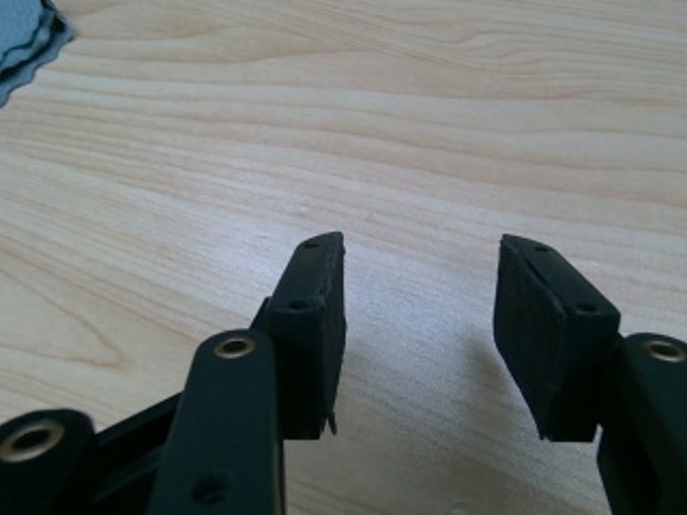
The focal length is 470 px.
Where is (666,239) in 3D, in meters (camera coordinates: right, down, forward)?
(0.091, -0.005, 0.124)

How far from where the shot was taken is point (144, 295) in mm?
130

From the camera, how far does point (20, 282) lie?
136mm

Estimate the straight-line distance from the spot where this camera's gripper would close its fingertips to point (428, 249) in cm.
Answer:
2.1

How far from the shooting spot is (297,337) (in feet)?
0.242

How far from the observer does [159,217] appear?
0.470ft

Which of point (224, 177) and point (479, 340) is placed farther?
point (224, 177)

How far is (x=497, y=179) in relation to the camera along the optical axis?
0.140m

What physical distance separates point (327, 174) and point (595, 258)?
82 millimetres

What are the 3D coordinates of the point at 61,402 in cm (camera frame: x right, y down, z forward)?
(-6.7, 3.5, 11.7)

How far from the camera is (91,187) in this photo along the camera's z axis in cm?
15.2

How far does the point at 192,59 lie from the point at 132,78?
0.023 meters

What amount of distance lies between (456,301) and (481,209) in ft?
0.104

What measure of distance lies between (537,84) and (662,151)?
1.86 inches

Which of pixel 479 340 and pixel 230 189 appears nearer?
pixel 479 340

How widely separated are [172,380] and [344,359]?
0.137ft

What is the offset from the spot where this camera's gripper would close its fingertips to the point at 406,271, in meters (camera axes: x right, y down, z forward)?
(-0.001, -0.003, 0.015)

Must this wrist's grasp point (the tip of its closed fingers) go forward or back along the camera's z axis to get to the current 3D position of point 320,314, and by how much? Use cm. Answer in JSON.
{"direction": "back", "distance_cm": 3.8}

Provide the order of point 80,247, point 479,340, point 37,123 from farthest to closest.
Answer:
point 37,123
point 80,247
point 479,340

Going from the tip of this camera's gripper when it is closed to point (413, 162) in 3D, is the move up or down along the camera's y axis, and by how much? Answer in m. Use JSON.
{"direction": "up", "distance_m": 0.037}

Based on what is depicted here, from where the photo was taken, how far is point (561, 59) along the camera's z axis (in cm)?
16.7

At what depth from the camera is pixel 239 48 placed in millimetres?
184

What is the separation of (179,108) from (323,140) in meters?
0.054

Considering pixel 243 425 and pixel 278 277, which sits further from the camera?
pixel 278 277

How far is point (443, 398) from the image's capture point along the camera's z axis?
10.8cm

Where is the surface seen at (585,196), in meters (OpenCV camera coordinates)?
(0.073, -0.018, 0.134)

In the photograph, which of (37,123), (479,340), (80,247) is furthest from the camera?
(37,123)
